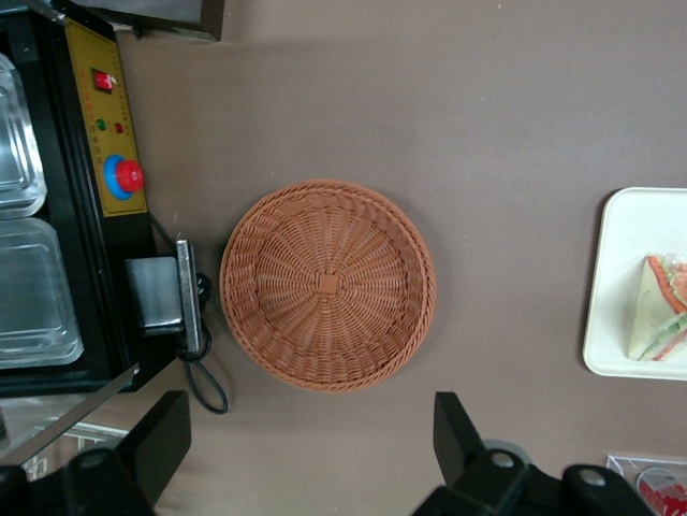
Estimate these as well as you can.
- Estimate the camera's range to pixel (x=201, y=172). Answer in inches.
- 23.6 inches
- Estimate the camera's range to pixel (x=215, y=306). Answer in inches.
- 25.0 inches
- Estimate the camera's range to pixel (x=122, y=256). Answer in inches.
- 21.4 inches
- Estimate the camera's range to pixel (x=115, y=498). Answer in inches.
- 3.4 inches
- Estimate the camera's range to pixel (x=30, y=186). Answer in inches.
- 19.2 inches
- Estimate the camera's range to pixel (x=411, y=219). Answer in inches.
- 23.0 inches
